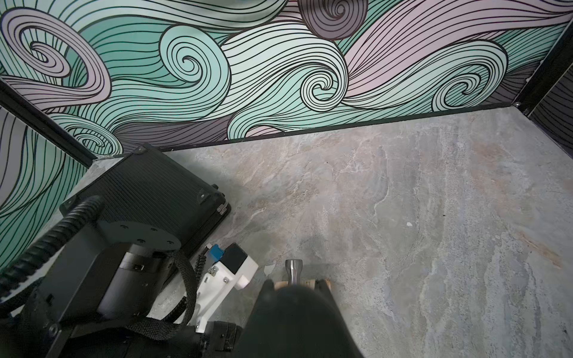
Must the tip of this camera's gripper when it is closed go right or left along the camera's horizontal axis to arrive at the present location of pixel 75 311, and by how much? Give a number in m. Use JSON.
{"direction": "left", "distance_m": 0.141}

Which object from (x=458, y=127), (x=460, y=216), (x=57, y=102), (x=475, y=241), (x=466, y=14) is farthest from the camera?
(x=57, y=102)

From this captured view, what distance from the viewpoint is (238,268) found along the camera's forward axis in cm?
24.5

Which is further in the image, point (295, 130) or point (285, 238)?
point (295, 130)

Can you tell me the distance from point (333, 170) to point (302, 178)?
0.07m

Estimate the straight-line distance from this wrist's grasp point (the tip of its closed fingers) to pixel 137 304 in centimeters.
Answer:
14.3

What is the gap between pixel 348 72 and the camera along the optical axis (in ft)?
1.52

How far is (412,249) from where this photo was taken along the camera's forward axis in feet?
1.07

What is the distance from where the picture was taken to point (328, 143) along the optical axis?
496 millimetres

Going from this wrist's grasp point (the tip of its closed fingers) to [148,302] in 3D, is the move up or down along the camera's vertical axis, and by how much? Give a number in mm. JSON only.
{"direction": "down", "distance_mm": 47}

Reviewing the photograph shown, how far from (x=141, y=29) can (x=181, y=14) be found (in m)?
0.09

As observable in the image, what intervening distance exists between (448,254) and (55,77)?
873 millimetres

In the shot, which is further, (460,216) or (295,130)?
(295,130)

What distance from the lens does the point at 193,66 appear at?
45.2 centimetres

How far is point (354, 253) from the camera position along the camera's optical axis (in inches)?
13.13

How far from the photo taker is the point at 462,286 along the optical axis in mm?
287

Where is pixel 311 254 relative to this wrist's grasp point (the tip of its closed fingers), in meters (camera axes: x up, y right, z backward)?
(-0.072, 0.033, -0.247)

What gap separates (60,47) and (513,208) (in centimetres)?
92.1

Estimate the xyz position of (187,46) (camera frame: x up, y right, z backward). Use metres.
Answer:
(0.256, -0.220, -0.423)

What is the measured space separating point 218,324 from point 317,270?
0.559 ft

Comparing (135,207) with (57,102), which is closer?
(135,207)

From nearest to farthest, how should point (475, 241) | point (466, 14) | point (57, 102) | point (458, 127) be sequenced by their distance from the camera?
point (475, 241) → point (466, 14) → point (458, 127) → point (57, 102)

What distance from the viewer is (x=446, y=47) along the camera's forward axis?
0.42m

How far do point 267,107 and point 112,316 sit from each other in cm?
46.7

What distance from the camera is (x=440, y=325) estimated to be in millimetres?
264

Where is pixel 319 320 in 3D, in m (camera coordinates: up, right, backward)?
(-0.046, 0.010, -0.070)

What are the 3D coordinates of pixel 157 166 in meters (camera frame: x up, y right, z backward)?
(0.022, -0.296, -0.443)
